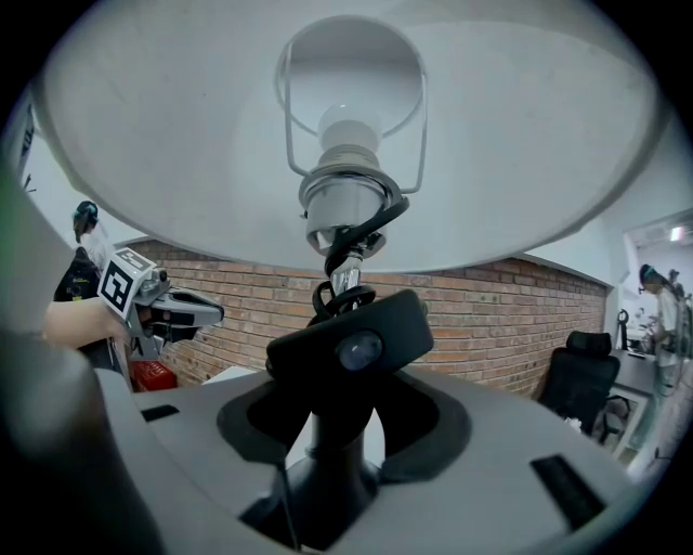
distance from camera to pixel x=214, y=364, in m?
Estimated at 0.705m.
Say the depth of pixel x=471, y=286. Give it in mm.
The depth is 680mm.
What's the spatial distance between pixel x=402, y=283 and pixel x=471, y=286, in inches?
That's roughly 14.2in.
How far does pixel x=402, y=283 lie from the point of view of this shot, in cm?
Roughly 69.8cm from the viewpoint.
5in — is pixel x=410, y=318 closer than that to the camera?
Yes.
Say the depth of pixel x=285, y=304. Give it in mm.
The depth is 716mm.
